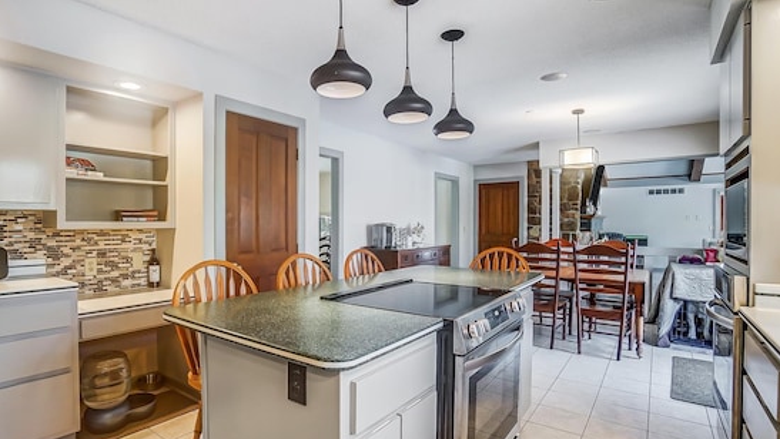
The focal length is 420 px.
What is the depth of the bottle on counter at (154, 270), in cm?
325.2
